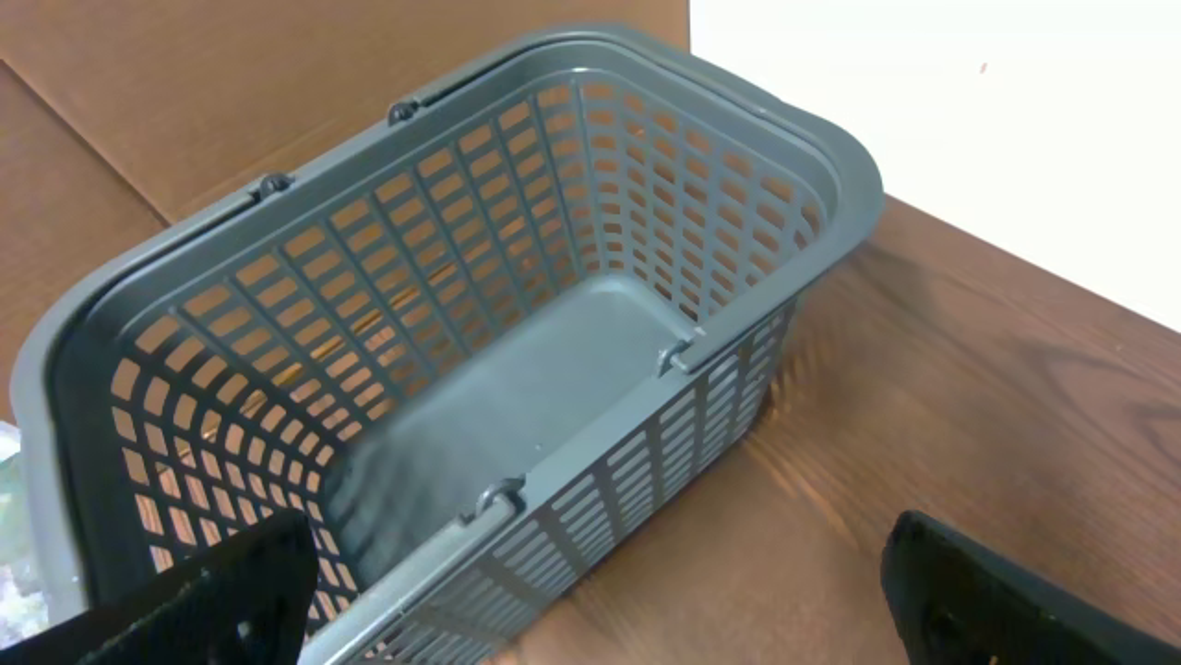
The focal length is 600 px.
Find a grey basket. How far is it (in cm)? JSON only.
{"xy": [440, 348], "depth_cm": 54.8}
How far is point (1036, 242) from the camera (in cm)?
57.8
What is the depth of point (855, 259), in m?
0.63
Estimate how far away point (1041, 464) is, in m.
0.48
